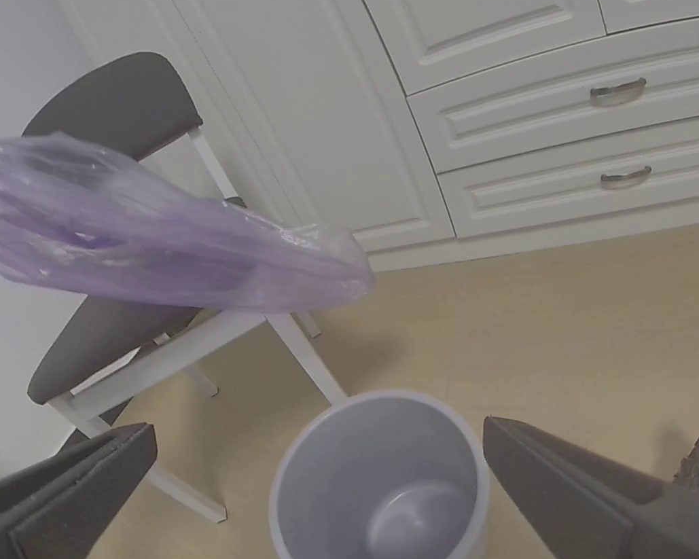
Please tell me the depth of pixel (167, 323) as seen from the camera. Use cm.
36.9 centimetres
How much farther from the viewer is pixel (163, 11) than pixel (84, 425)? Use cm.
22.8 centimetres
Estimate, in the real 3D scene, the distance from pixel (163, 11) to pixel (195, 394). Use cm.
102.2 centimetres
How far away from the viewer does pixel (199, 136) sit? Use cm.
63.0 centimetres
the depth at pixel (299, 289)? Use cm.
38.1 centimetres
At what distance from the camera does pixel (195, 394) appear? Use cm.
93.4 centimetres
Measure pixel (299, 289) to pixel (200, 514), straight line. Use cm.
58.6 centimetres
